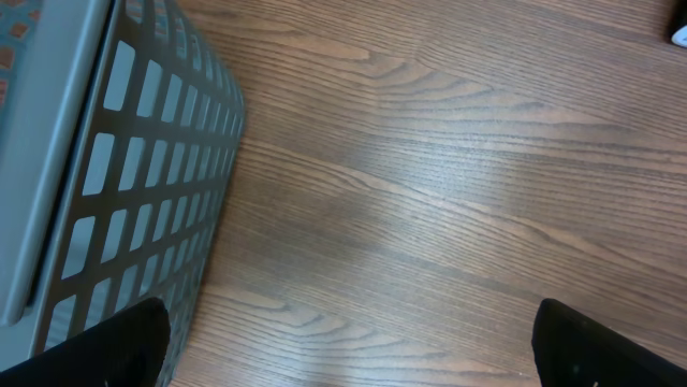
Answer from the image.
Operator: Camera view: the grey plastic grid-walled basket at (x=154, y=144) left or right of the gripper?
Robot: Left.
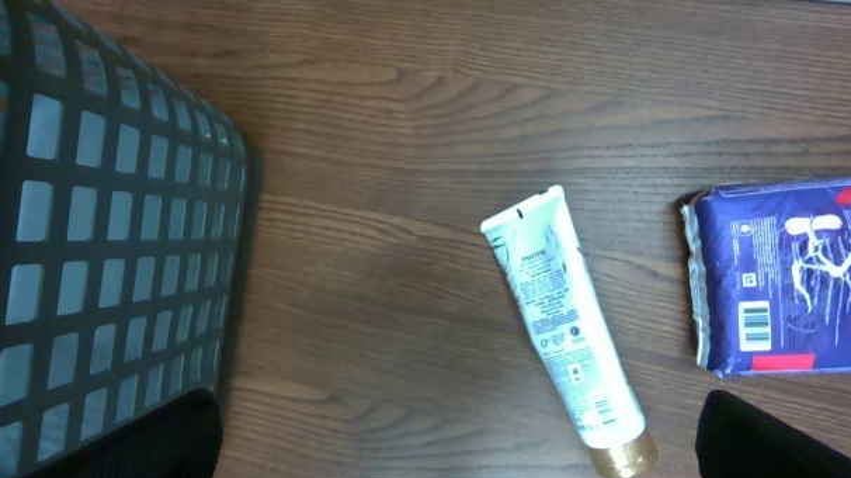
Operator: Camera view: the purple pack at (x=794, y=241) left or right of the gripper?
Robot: Right.
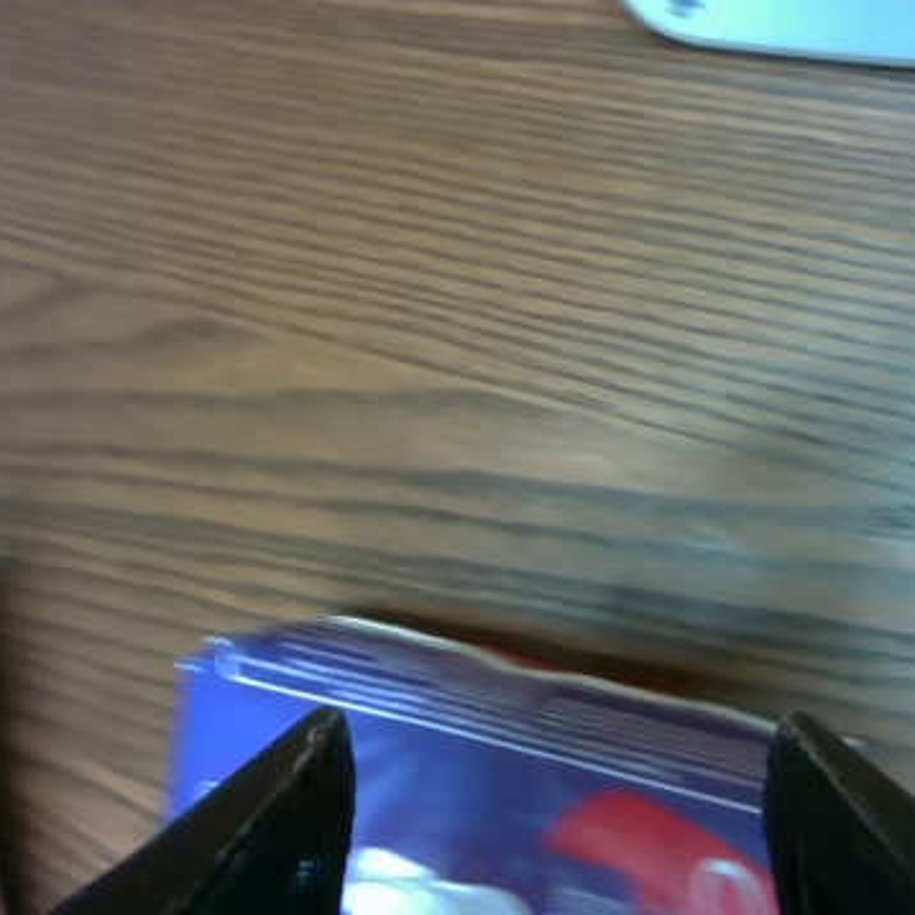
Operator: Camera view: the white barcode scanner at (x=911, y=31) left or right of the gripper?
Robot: Right.
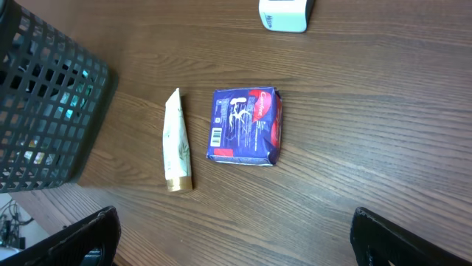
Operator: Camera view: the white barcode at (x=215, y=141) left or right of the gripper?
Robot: Left.
